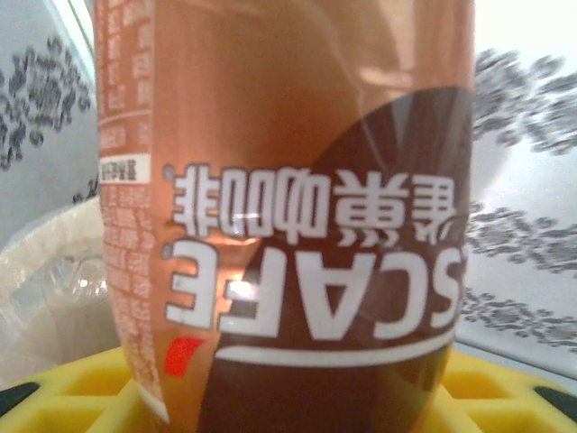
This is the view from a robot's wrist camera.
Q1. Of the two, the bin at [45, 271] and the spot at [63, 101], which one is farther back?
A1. The spot at [63, 101]

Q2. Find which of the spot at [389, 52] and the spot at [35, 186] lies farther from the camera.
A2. The spot at [35, 186]

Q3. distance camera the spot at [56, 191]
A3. ~346 millimeters

